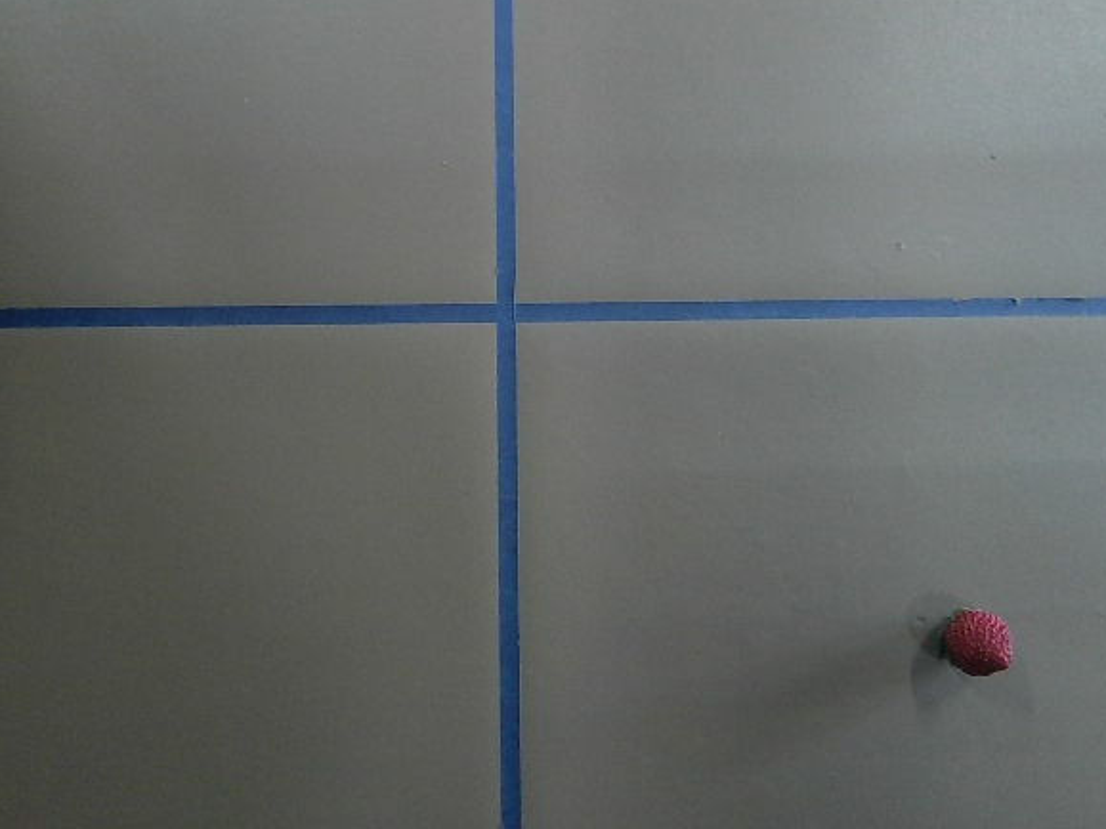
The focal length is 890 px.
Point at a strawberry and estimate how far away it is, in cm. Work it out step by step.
Position in the image: (977, 637)
Endpoints: (978, 610), (978, 675)
Size in pixels = 675 − 610 = 65 px
Actual size ≈ 3.0 cm
Depth = focal length × actual size / size in pixels = 890 × 3.0 / 65 = 41.1 cm
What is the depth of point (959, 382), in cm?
46.1
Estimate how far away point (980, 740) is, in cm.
44.2
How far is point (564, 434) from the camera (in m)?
0.450
